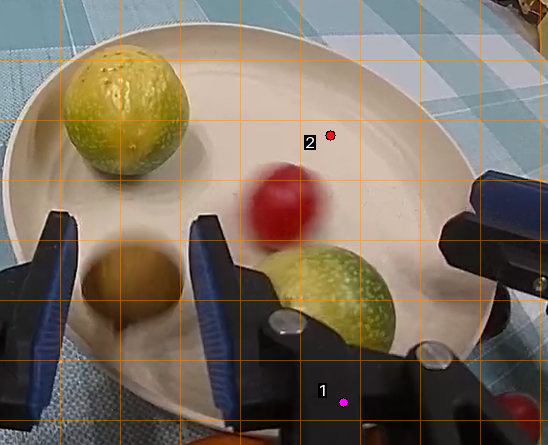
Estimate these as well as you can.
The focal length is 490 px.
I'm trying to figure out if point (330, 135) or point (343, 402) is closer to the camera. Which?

Going with point (343, 402).

